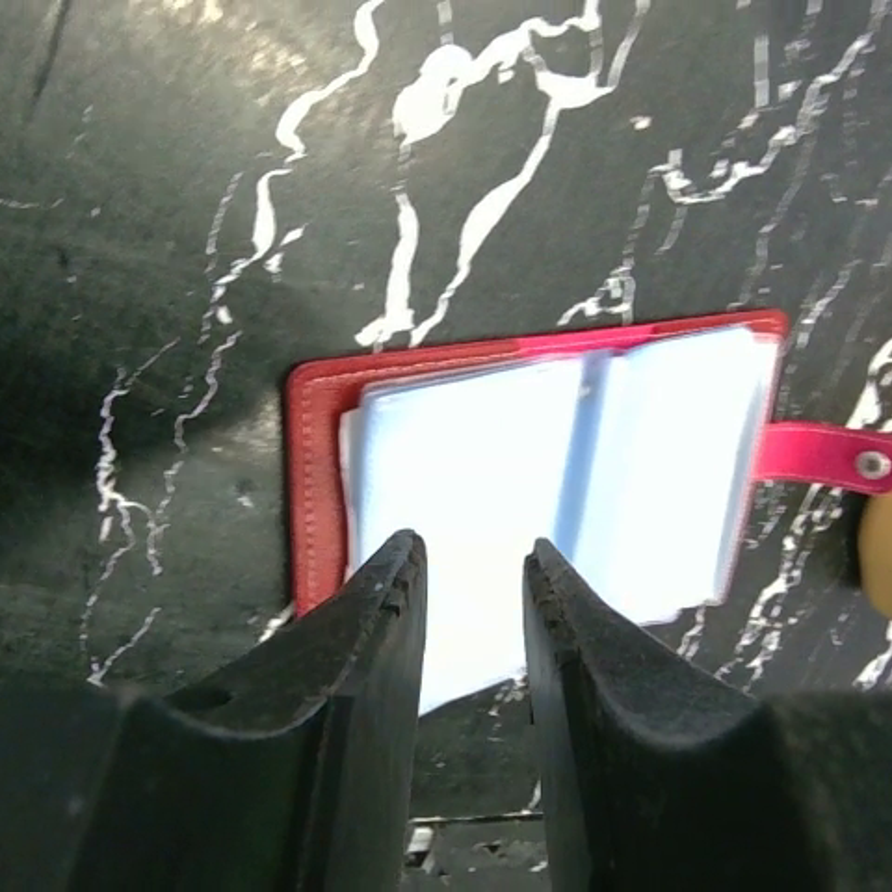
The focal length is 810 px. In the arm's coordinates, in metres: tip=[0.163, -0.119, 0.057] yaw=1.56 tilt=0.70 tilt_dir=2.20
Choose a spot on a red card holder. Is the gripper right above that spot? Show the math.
Red card holder: pixel (818, 454)
Going straight down, the gripper lands at: (379, 469)
Error right in the image: about 0.159 m
Error up in the image: about -0.040 m
Image right, in the arm's axes = (cos(yaw), sin(yaw)) = (cos(1.56), sin(1.56)) = (0.011, 1.000)
Image up, in the arm's axes = (-sin(yaw), cos(yaw)) = (-1.000, 0.011)
Move = error right * image right + error up * image up = 0.159 * (0.011, 1.000) + (-0.040) * (-1.000, 0.011) = (0.042, 0.159) m
New position = tip + move = (0.163, -0.119) + (0.042, 0.159) = (0.205, 0.040) m
Length of the move = sqrt(0.042^2 + 0.159^2) = 0.164 m
Lined up (within 0.02 m)? 0.164 >= 0.02, so no
